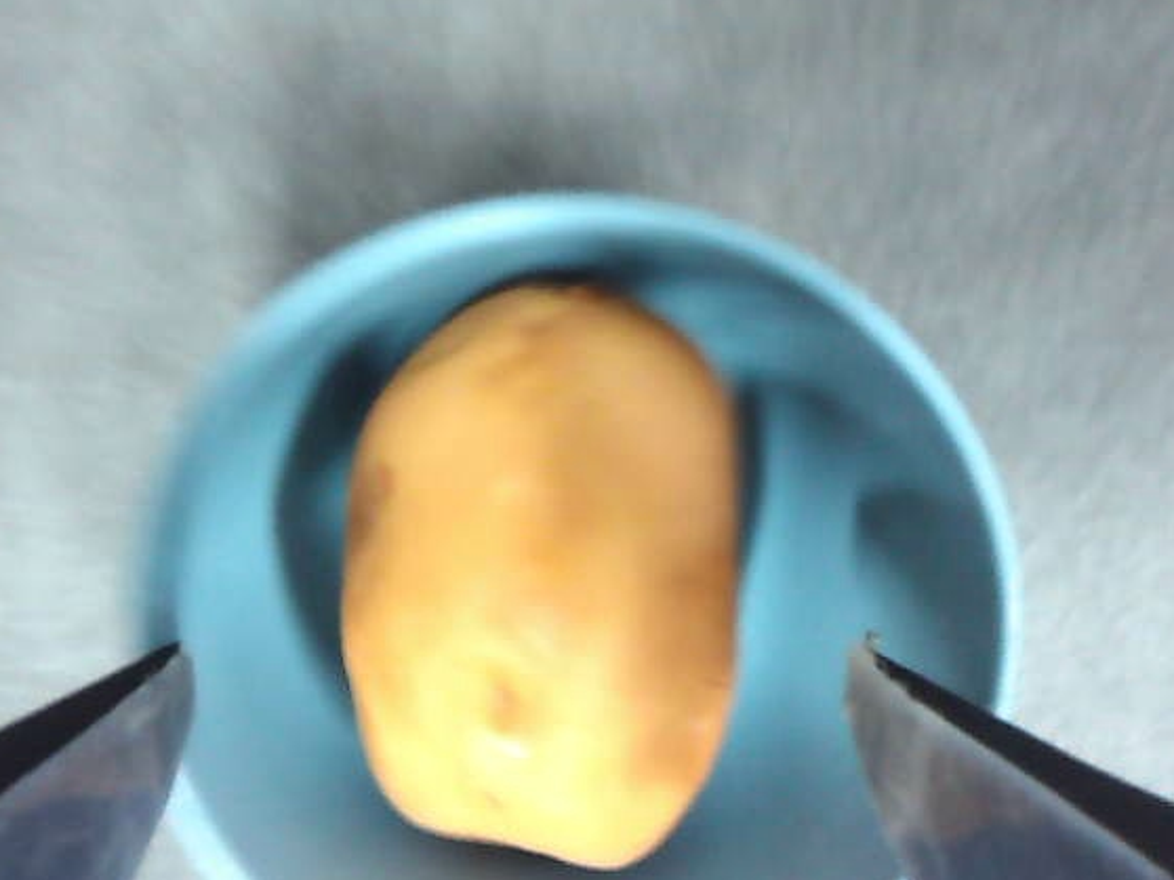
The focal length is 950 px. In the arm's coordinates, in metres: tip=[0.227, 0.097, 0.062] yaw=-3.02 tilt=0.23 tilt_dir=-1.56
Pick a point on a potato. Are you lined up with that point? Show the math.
Potato: pixel (541, 563)
Spot straight below the gripper: (535, 662)
Offset right in the image ~ 0.001 m
Offset up in the image ~ 0.013 m
Image right, in the arm's axes = (cos(yaw), sin(yaw)) = (cos(-3.02), sin(-3.02)) = (-0.993, -0.121)
Image up, in the arm's axes = (-sin(yaw), cos(yaw)) = (0.121, -0.993)
Move = offset right * image right + offset up * image up = 0.001 * (-0.993, -0.121) + 0.013 * (0.121, -0.993) = (0.001, -0.013) m
Target = tip + move = (0.227, 0.097) + (0.001, -0.013) = (0.228, 0.084) m
Distance to move = sqrt(0.001**2 + (-0.013)**2) = 0.013 m
Lined up (within 0.02 m)? 0.013 < 0.02, so yes
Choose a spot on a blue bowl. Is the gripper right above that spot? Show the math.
Blue bowl: pixel (899, 531)
Spot straight below the gripper: (535, 662)
Offset right in the image ~ 0.057 m
Offset up in the image ~ 0.016 m
Image right, in the arm's axes = (cos(yaw), sin(yaw)) = (cos(-3.02), sin(-3.02)) = (-0.993, -0.121)
Image up, in the arm's axes = (-sin(yaw), cos(yaw)) = (0.121, -0.993)
Move = offset right * image right + offset up * image up = 0.057 * (-0.993, -0.121) + 0.016 * (0.121, -0.993) = (-0.055, -0.023) m
Target = tip + move = (0.227, 0.097) + (-0.055, -0.023) = (0.172, 0.074) m
Distance to move = sqrt((-0.055)**2 + (-0.023)**2) = 0.060 m
Lined up (within 0.02 m)? 0.060 >= 0.02, so no
